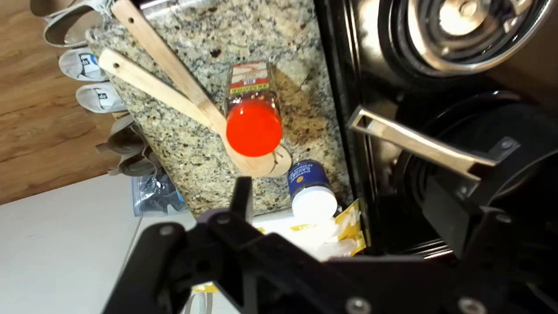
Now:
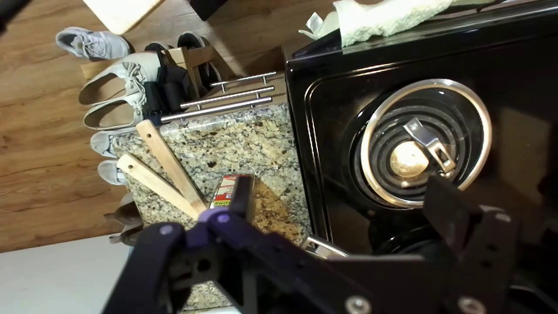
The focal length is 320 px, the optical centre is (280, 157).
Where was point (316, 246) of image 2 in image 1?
[368, 121]
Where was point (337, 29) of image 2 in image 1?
out of view
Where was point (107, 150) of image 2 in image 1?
[82, 73]
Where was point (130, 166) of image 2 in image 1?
[115, 65]
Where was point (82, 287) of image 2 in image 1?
[91, 226]
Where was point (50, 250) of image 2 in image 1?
[48, 197]
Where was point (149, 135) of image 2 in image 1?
[131, 20]
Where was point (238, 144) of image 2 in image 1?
[246, 22]
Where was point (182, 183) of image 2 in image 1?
[183, 80]
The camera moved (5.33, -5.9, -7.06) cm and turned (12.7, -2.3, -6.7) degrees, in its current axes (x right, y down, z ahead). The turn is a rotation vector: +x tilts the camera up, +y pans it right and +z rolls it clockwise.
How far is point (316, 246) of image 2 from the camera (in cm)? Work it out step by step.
In image 1: (368, 121)
Lens distortion: small
Without the rotation = (368, 121) rotated by (-12.7, 2.3, 6.7) degrees = (382, 204)
Disparity in x = 382 - 316 = 66 px
Pixels from centre = 382 - 280 = 102 px
Depth = (focal length * move right - pixels from centre * move ahead) / disparity = (320 * 5.33 - 102 * (-7.06)) / 66 = (1705.6 - (-720.12)) / 66 = 2425.72 / 66 = 36.8 cm
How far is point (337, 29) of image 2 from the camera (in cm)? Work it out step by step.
In image 1: out of view, so can't triangulate
Depth ~ 48.8 cm
